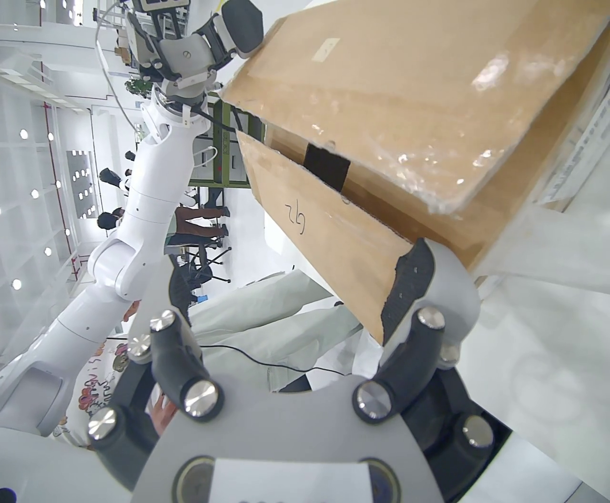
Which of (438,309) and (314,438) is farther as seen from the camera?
(438,309)

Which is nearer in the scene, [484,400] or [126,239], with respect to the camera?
[484,400]

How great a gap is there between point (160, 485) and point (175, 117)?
0.399 meters

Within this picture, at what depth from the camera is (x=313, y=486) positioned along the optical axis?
43 millimetres

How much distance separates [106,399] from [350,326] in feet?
2.486

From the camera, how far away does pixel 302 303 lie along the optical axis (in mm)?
894

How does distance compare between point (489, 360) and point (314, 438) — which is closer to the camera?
point (314, 438)

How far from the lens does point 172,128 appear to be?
347mm

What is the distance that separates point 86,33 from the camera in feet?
13.202

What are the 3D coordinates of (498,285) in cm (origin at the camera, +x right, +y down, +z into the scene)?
(22.8, 4.6, 24.3)

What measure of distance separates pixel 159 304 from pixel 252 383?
2.247ft

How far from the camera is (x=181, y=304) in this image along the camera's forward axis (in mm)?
94

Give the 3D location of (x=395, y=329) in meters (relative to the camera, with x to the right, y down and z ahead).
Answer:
(0.036, 0.032, 0.083)

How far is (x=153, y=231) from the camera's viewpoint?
16.81 inches

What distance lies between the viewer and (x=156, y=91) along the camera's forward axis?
11.72 inches

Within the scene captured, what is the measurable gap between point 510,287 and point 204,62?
1.404ft

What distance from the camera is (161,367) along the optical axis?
6.6 centimetres

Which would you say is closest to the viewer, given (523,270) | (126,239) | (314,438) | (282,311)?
(314,438)

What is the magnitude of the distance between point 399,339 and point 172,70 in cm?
32.3

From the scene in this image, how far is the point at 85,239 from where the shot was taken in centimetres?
561.9

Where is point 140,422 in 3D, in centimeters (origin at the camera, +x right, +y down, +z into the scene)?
(-4.6, 5.3, 6.3)

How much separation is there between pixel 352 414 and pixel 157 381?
5.6cm

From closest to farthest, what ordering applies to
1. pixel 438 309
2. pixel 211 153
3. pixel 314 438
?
1. pixel 314 438
2. pixel 438 309
3. pixel 211 153
